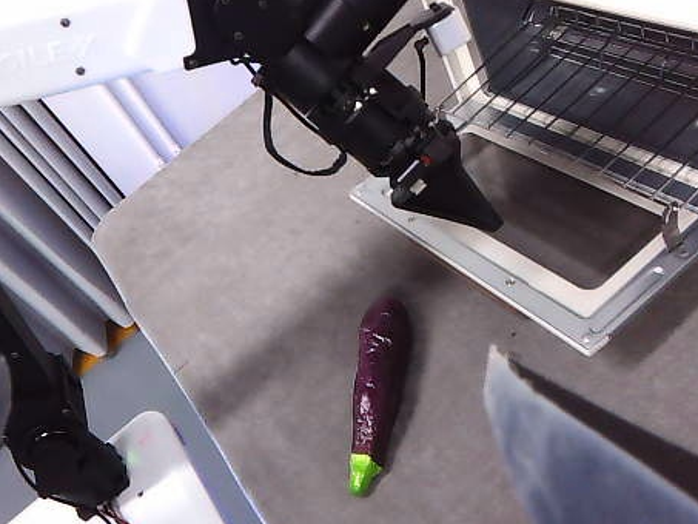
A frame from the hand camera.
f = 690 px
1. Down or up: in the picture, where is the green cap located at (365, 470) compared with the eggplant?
down
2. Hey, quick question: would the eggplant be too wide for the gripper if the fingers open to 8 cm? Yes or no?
no
